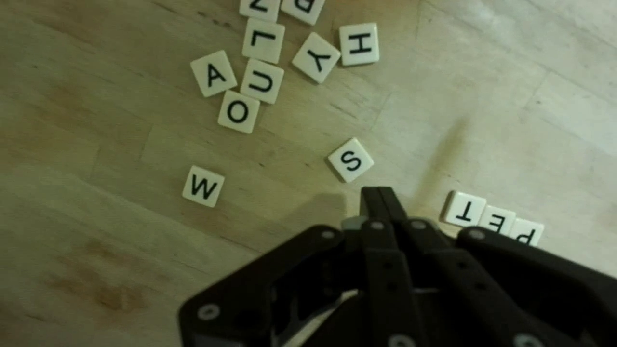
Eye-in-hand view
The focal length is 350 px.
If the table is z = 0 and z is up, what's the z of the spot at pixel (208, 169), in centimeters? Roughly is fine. 0
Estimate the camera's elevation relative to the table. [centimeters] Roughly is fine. 19
